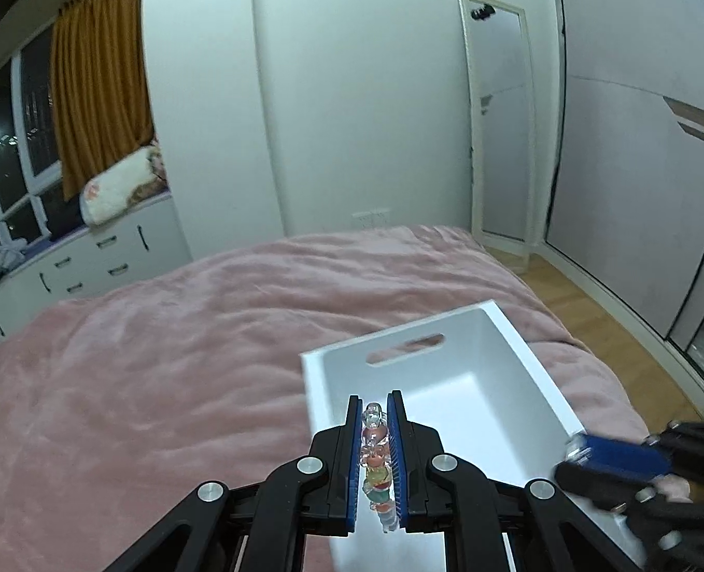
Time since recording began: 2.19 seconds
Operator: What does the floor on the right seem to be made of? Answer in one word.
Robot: Wood
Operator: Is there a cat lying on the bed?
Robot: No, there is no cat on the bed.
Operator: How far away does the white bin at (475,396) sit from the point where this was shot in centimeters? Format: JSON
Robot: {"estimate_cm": 30.7}
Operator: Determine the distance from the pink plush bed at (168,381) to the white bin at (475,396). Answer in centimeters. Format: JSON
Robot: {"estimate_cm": 39.8}
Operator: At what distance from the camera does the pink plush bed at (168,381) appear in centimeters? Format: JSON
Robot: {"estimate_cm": 38.0}
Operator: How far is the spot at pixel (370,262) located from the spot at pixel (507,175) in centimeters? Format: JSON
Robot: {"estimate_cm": 134.1}
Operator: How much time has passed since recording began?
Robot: 2.19 seconds have passed since recording began.
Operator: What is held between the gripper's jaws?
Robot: A string of colourful beads
